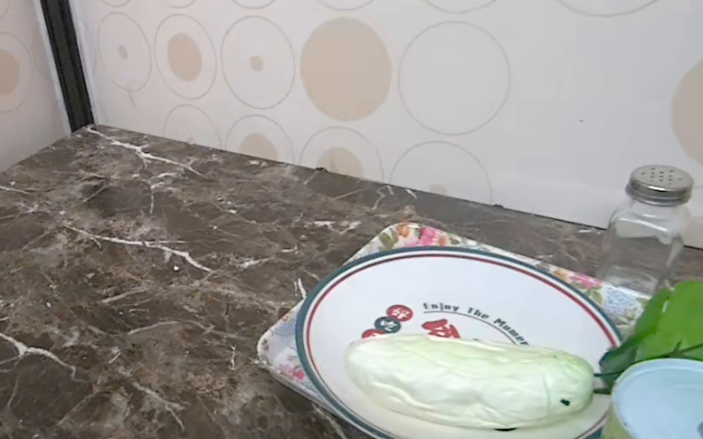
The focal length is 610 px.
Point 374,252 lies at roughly 547 mm from the camera.
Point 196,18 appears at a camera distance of 732 mm.
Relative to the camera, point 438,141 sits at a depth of 675 mm.
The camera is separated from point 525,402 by 370 mm.
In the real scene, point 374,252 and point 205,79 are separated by 353 mm, point to point.
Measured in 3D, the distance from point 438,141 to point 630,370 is 349 mm.
